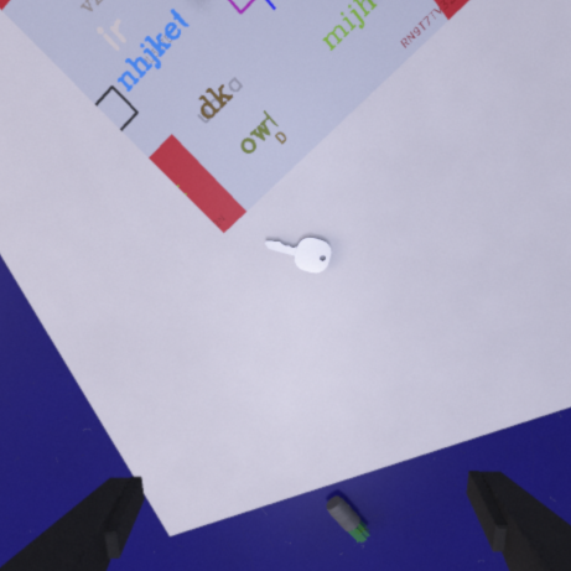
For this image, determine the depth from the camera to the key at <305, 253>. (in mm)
322 millimetres
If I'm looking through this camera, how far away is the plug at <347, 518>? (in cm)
38.1 centimetres
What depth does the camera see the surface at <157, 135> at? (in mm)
303 millimetres
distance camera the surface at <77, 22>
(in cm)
28.5 centimetres
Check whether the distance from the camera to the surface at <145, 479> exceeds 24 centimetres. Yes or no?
yes
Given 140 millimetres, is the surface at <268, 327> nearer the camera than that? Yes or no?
no
